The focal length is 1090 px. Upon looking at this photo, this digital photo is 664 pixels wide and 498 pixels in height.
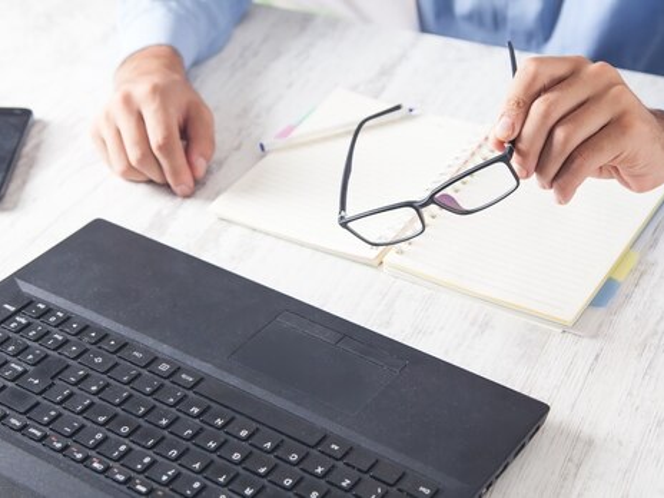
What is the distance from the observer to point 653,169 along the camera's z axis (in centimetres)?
91

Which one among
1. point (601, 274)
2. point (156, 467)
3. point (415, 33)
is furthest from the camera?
point (415, 33)

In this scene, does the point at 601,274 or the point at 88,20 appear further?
the point at 88,20

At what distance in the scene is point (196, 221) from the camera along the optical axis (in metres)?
1.00

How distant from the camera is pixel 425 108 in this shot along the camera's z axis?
1.12 metres

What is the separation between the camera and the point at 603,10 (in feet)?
4.29

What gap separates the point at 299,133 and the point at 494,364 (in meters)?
0.35

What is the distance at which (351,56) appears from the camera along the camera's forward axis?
121 centimetres

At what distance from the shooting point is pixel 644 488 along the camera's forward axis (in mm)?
733

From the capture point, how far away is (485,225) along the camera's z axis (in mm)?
948

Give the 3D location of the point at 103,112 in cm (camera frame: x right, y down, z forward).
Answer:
(-22, -13, 108)

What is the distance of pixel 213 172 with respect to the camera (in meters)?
1.07

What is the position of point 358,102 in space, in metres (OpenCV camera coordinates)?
(0.03, -0.15, 1.12)

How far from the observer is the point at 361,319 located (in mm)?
883

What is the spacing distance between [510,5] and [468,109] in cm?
30

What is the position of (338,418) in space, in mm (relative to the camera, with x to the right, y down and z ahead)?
(5, 119, 763)

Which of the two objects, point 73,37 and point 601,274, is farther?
point 73,37

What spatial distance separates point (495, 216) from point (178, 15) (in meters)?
0.49

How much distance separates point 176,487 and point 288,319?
7.2 inches

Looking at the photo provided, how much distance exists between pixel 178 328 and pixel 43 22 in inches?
25.2

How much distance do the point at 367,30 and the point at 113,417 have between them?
634 mm

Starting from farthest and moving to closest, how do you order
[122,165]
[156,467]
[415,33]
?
[415,33], [122,165], [156,467]
